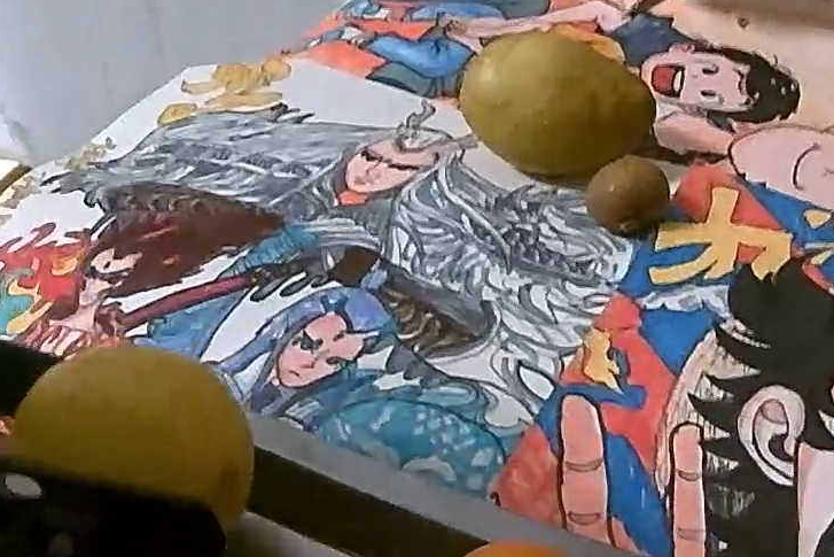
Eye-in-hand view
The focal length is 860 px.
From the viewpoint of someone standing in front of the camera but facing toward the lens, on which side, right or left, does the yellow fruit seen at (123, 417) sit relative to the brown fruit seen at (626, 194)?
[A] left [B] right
[B]
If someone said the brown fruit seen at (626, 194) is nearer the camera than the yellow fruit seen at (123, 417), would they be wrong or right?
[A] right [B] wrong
[B]
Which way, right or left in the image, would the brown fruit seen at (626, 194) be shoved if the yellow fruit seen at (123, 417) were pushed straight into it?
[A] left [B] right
[B]
